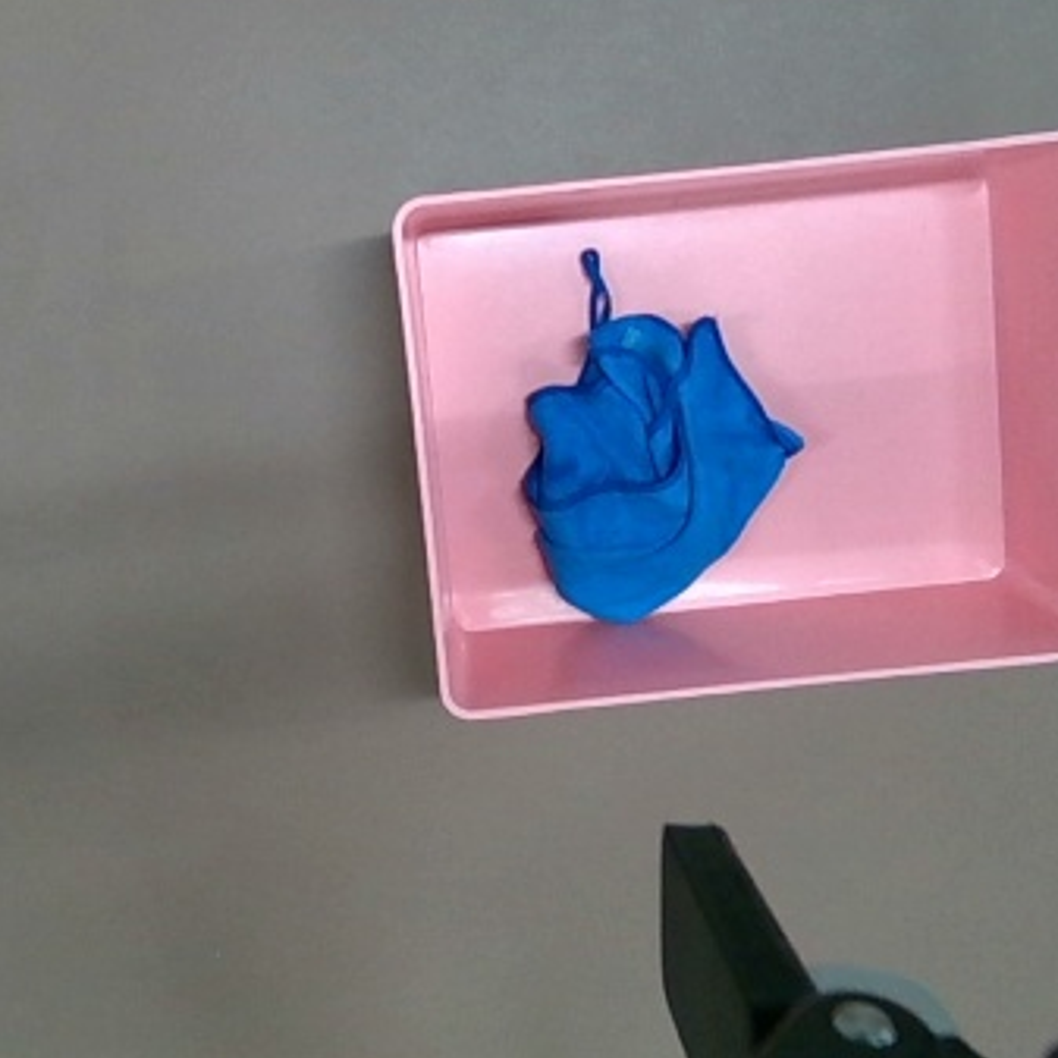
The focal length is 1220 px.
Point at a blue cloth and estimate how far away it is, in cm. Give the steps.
Pixel: (660, 450)
Endpoints: (557, 584), (710, 320)
Span in the image = sqrt((710 - 557)^2 + (584 - 320)^2) = 305 px
Real span: about 15.7 cm
Depth = focal length * real span / span in the image = 1220 * 15.7 / 305 = 62.8 cm
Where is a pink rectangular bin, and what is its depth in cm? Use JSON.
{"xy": [918, 302], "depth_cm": 63.4}
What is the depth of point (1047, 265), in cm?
58.3
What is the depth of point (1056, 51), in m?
0.617
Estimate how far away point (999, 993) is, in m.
0.685
